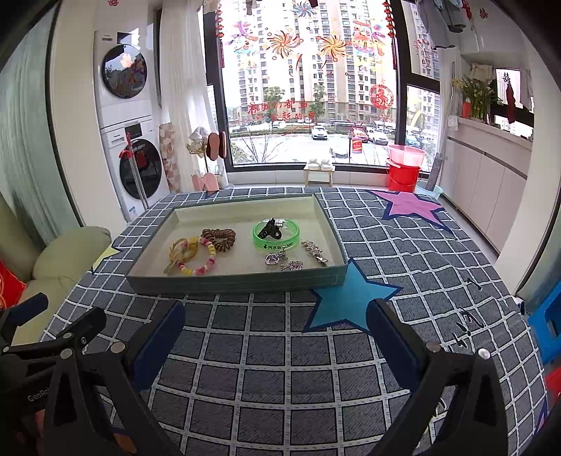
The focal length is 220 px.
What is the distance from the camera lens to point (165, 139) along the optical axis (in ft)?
5.197

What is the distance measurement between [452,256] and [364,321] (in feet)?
0.724

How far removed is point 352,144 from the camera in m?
1.860

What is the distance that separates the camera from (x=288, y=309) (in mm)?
233

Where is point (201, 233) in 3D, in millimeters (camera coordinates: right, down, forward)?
(-133, -10, 374)

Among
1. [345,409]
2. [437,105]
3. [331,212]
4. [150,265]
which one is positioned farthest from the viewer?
[437,105]

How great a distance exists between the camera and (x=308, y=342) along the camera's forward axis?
196 millimetres

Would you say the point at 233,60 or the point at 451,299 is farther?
the point at 233,60

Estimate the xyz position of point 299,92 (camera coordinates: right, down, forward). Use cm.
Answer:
(22.9, -135.4, 164.9)

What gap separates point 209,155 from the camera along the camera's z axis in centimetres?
167.6

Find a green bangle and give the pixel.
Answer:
(278, 245)

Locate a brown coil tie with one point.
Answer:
(219, 237)

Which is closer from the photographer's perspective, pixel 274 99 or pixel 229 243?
pixel 229 243

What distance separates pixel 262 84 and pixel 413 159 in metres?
1.521

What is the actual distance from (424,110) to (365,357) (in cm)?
232.3

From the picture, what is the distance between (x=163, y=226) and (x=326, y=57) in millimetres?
2044

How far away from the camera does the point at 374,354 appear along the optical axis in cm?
17.4

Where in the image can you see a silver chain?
[314, 253]

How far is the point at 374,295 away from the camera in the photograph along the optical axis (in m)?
0.235

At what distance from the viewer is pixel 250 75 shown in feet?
5.188
